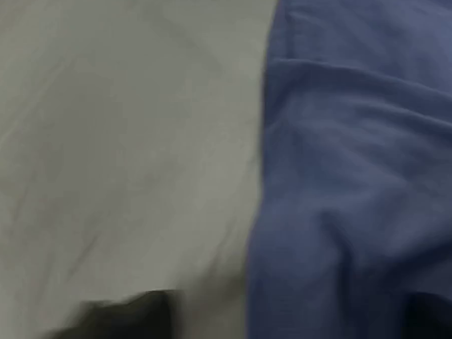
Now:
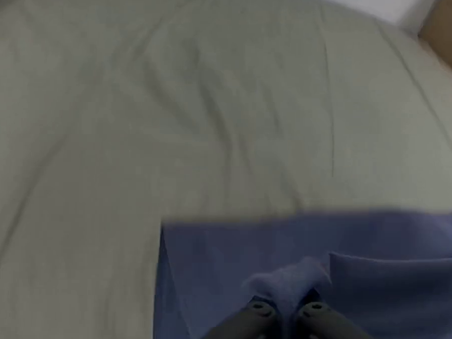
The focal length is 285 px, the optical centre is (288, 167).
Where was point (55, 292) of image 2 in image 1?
[155, 70]
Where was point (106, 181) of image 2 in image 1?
out of view
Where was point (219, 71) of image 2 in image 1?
out of view
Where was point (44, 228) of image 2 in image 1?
[148, 31]
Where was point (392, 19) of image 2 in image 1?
out of view
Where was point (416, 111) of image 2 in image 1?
out of view
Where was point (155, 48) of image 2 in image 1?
out of view
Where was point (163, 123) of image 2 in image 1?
out of view
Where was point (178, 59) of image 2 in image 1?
out of view
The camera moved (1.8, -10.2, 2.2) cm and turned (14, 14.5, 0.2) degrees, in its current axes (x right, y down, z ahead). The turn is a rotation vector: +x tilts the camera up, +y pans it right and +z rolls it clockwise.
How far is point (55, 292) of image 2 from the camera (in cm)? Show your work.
In image 1: (155, 70)
Lens distortion: too large to triangulate
Depth ≈ 12.7 cm
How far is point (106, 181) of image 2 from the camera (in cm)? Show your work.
In image 1: out of view, so can't triangulate
Depth ≈ 19.1 cm
